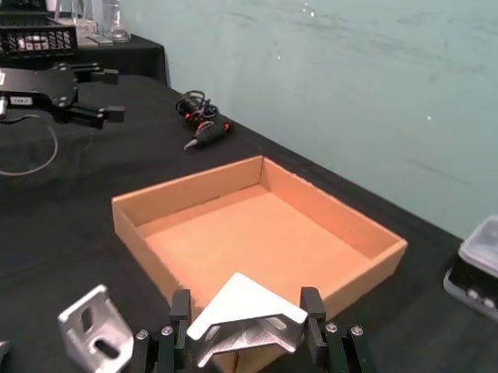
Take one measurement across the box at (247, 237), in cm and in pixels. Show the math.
Actual span ≈ 26.7 cm
Endpoints: (119, 237), (398, 237)
Span in pixels = 398 - 119 = 279 px
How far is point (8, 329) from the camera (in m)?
0.265
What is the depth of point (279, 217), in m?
0.417
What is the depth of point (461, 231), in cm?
66.6
